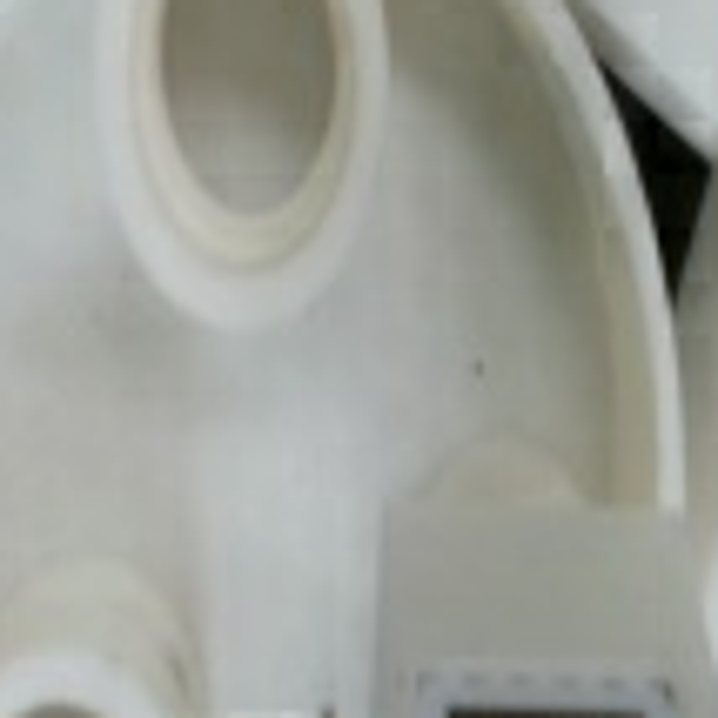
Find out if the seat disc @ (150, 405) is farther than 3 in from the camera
Yes
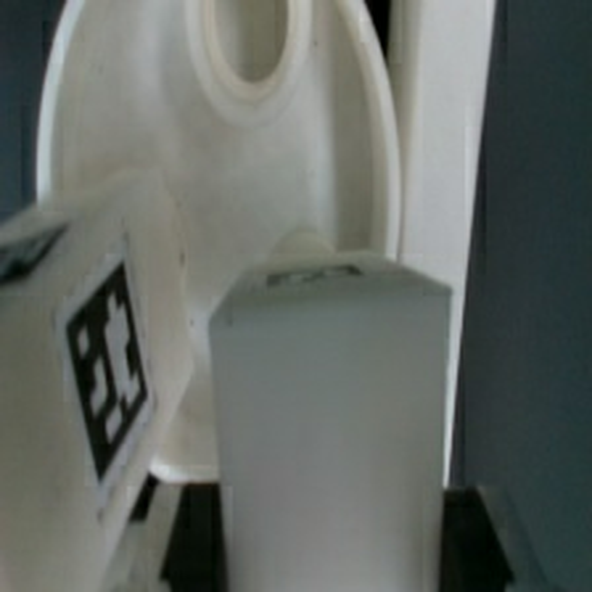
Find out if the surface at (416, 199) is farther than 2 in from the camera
Yes
